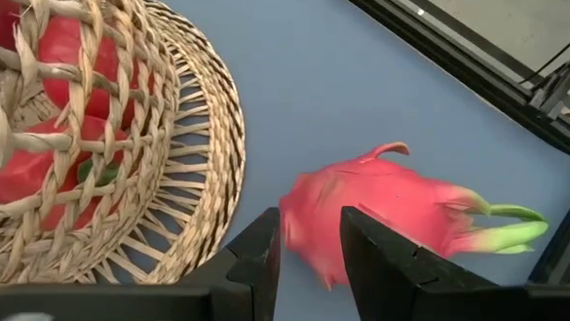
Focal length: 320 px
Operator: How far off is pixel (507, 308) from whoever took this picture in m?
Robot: Pixel (507, 308) lies at roughly 0.038 m from the camera.
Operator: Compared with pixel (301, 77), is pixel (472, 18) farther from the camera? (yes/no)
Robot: Yes.
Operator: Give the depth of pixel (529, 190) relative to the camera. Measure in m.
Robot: Pixel (529, 190) has a depth from the camera of 0.283 m.
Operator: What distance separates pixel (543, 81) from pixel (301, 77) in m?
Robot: The real-world distance between pixel (543, 81) and pixel (301, 77) is approximately 0.234 m.
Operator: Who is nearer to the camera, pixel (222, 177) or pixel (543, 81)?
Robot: Pixel (222, 177) and pixel (543, 81) differ in depth, and the closer of them is pixel (222, 177).
